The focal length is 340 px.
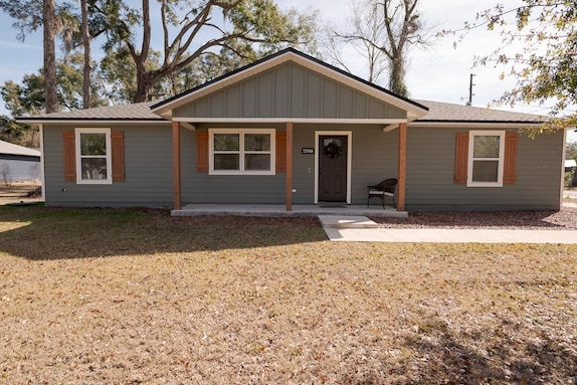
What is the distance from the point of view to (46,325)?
2.84 m

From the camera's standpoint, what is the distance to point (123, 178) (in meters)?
9.60

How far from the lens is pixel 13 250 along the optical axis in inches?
206

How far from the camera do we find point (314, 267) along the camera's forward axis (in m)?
4.44

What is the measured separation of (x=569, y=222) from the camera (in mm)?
7975

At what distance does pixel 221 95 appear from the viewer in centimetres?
773

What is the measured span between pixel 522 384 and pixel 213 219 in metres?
6.44

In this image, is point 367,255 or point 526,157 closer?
point 367,255

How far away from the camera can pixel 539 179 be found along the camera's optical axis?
9.44 m

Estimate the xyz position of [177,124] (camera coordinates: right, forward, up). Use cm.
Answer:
(-259, 787, 159)

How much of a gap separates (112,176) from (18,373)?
827 centimetres

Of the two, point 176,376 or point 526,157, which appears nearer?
point 176,376

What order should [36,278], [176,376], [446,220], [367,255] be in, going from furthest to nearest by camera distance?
[446,220] → [367,255] → [36,278] → [176,376]

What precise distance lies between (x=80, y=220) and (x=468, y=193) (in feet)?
33.0

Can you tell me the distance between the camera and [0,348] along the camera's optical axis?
247 cm

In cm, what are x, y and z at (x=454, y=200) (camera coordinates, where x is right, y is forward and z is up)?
(472, 956, -23)

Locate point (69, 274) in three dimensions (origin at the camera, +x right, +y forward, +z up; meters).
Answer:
(-2.69, 4.12, -1.01)

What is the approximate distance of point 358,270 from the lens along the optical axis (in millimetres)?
4317

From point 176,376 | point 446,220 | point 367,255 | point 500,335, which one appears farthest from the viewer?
point 446,220

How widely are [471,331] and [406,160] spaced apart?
23.6ft

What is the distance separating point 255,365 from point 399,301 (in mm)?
1731

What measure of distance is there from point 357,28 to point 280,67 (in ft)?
59.9
